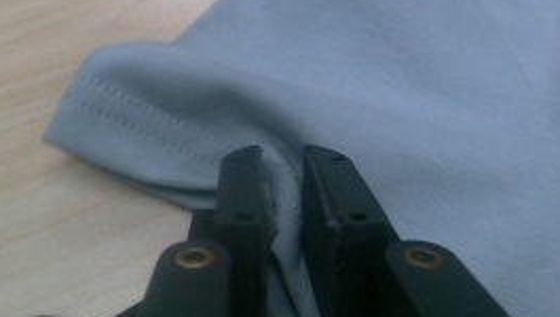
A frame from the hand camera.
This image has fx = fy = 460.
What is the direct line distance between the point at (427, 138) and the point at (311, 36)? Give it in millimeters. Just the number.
44

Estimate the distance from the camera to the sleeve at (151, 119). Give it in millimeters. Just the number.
97

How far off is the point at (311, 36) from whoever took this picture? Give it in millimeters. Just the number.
127

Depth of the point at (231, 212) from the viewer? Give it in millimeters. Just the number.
76

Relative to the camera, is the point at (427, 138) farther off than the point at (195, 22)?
No.

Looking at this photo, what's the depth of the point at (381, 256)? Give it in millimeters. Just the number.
75

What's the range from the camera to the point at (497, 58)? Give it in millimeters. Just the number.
126

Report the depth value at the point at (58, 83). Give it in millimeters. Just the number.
122

